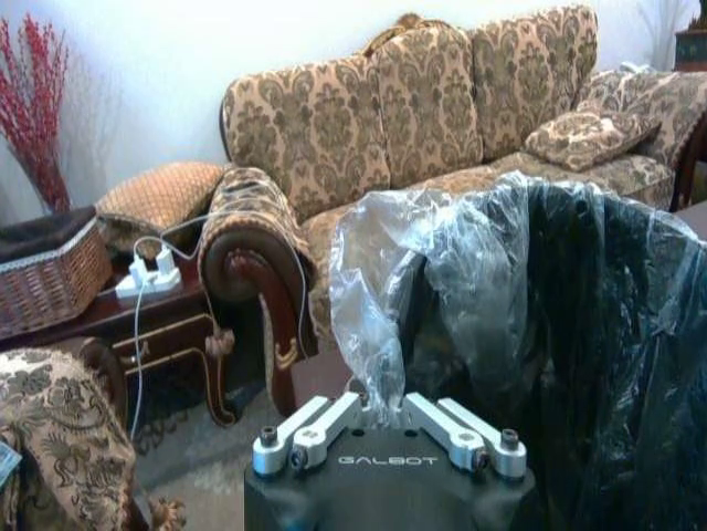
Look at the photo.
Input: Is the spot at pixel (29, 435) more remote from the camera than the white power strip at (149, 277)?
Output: no
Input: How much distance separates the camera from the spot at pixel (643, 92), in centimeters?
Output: 166.5 centimeters
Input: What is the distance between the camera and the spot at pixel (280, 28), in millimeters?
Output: 1800 millimeters
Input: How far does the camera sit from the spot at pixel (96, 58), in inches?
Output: 64.4 inches
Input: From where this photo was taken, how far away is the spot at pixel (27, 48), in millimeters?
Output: 1530 millimeters
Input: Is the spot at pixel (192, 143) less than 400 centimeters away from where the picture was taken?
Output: yes
